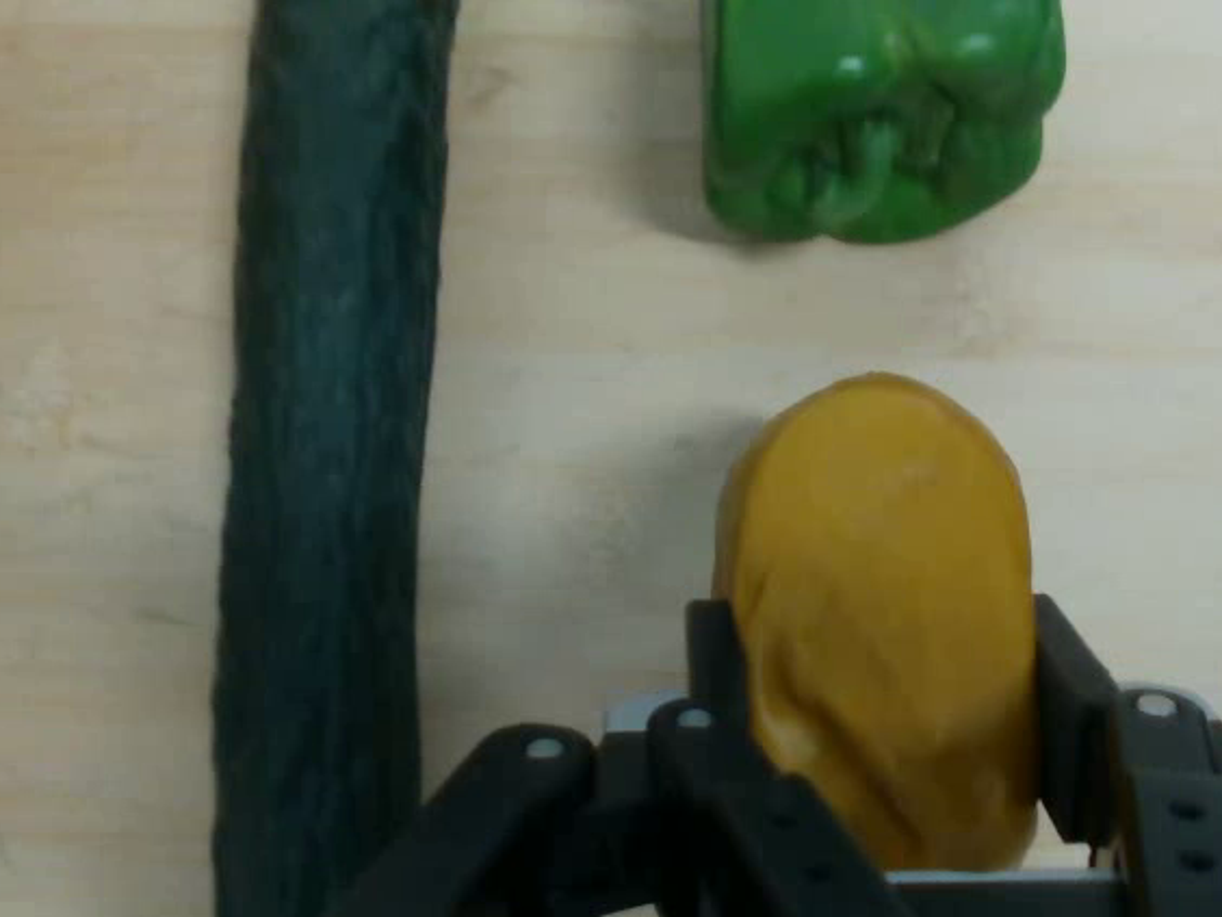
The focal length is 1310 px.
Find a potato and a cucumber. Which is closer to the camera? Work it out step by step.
Potato: pixel (887, 608), depth ~ 17.2 cm
Cucumber: pixel (334, 499), depth ~ 23.4 cm
Compare the depths: 17.2 < 23.4
Closer to the camera: potato
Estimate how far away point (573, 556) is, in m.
0.258
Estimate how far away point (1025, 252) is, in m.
0.274
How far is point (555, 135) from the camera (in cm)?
27.7
